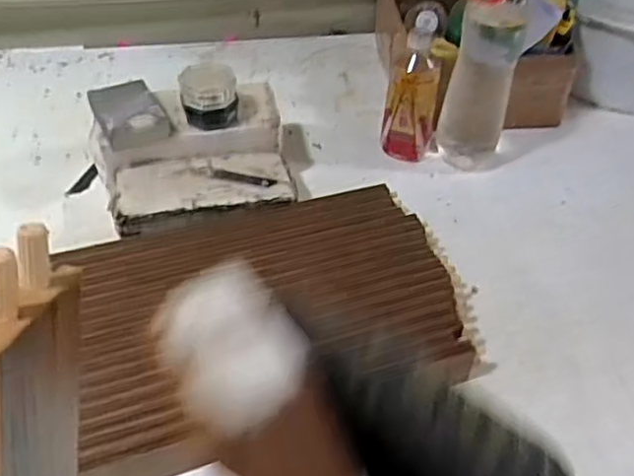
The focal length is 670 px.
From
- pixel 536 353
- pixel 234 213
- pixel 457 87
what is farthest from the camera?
pixel 457 87

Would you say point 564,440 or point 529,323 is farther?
point 529,323

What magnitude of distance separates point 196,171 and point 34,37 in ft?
1.757

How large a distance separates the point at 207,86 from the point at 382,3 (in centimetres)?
51.2

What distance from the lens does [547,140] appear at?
980mm

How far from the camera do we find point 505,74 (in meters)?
0.812

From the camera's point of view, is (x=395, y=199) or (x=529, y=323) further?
(x=395, y=199)

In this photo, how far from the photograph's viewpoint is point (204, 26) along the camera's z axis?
3.885 feet

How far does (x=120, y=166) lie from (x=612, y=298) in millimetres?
604

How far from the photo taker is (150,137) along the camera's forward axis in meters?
0.801

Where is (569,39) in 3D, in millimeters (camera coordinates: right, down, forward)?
(363, -285, 938)

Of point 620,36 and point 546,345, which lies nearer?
point 546,345

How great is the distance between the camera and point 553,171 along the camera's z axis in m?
0.912

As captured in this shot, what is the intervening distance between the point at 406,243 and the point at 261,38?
0.615 metres

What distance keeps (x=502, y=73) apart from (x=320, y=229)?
30.0 cm

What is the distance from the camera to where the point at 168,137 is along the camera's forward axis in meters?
0.821

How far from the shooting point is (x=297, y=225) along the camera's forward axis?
763 mm

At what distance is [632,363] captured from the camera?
70.3 cm

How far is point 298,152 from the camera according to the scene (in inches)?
37.40

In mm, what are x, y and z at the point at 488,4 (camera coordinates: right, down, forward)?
(205, -279, 784)

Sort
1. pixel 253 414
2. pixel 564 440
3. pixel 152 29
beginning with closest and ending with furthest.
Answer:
pixel 253 414, pixel 564 440, pixel 152 29

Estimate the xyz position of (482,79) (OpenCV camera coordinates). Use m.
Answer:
(0.209, -0.200, 0.830)

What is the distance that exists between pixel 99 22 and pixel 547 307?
0.876 metres
